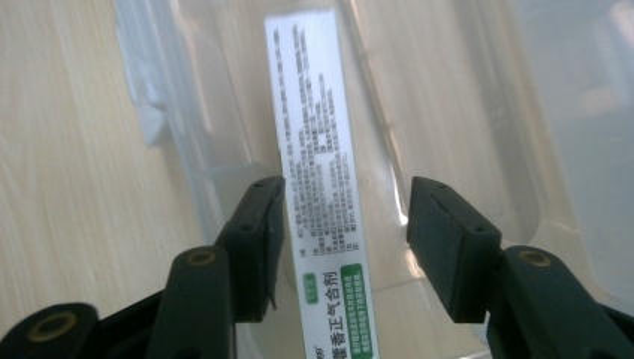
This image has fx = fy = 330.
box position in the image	(317, 163)
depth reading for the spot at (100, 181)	0.219 m.
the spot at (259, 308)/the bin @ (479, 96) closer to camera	The spot at (259, 308).
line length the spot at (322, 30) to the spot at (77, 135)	0.193 m.
